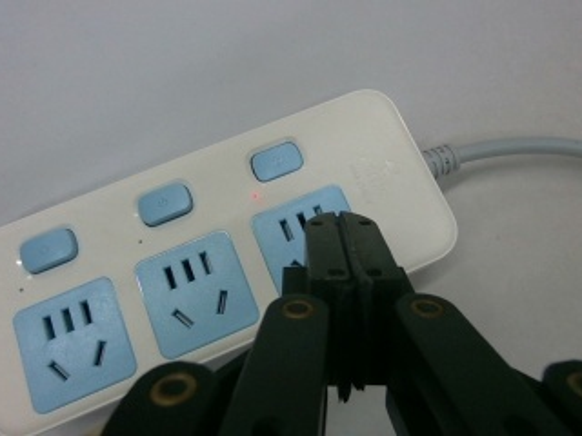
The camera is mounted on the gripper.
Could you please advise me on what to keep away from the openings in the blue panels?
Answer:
Metal objects, fingers and liquids.
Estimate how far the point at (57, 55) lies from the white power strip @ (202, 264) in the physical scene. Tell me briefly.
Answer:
Close to 13.7 cm.
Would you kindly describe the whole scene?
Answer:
A white power strip with blue sockets and blue switches lies on a plain, pale surface, with a grey cable leading off to the right. A dark gripper reaches in from the bottom of the picture, partly covering one of the sockets.
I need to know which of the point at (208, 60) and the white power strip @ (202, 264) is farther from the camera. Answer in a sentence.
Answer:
The point at (208, 60) sits farther back.
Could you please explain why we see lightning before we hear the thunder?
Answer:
Light travels much faster than sound, so the flash reaches us first.
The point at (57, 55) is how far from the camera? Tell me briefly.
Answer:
Maybe 19.2 cm.
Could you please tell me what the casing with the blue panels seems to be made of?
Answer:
It seems to be made of smooth, hard plastic.
